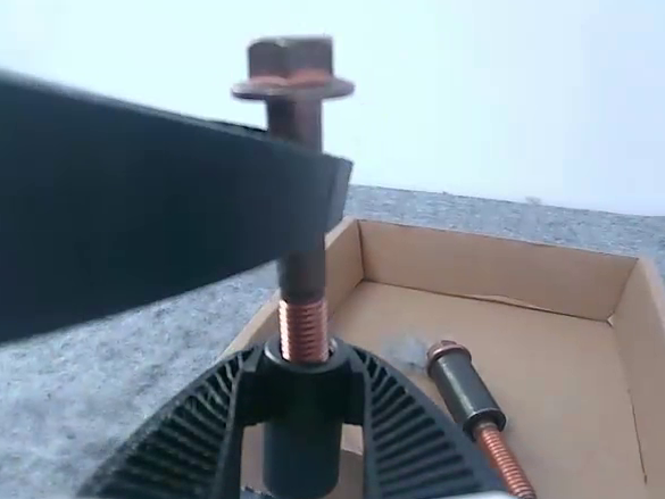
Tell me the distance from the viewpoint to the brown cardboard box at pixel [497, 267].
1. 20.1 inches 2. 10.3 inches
2.
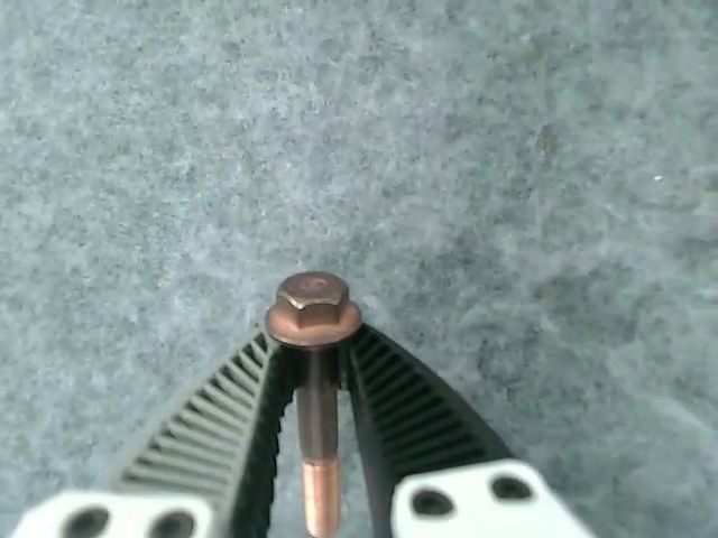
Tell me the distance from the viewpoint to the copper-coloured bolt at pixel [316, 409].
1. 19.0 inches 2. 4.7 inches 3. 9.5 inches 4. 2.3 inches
2.
